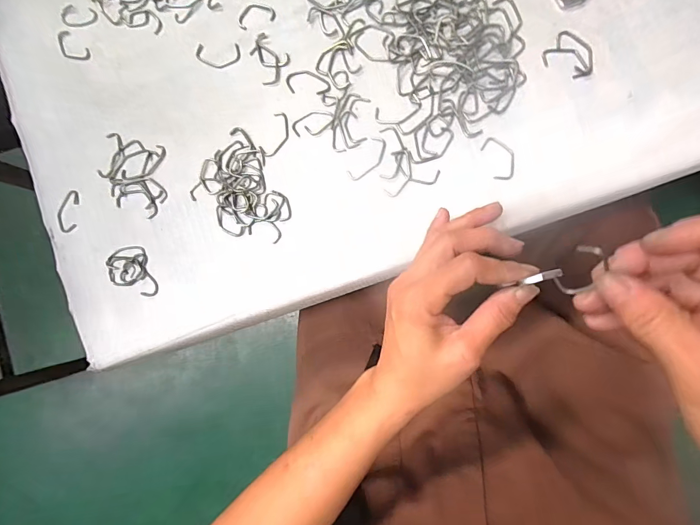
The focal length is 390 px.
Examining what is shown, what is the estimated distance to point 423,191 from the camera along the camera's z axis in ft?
1.029

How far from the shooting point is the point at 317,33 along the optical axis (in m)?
0.327

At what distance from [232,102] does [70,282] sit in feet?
0.717

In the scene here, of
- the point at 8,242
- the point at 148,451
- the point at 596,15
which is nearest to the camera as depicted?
the point at 596,15

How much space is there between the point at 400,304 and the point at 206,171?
0.703ft

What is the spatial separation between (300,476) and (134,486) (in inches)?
58.33

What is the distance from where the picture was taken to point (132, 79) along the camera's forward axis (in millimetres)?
350

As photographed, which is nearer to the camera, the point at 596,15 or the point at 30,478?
the point at 596,15

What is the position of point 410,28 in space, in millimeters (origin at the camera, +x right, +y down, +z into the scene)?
(49, -189, 314)

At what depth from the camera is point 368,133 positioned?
32.0cm

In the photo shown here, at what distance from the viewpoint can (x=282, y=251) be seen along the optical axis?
329mm

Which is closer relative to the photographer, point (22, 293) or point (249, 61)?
point (249, 61)

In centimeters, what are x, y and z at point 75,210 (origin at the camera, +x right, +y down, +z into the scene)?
(-25.0, -4.7, 35.4)

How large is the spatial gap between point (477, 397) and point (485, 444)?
1.91 inches

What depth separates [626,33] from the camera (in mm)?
292

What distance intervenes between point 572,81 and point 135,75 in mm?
369

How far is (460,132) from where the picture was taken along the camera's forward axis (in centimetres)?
31.0

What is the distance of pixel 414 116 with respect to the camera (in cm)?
31.5

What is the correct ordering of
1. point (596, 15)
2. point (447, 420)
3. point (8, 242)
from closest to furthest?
1. point (596, 15)
2. point (447, 420)
3. point (8, 242)

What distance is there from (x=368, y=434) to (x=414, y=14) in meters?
0.318

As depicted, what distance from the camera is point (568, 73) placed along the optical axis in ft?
0.978

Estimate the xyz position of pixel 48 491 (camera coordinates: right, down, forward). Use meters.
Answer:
(-0.977, 0.743, 1.262)
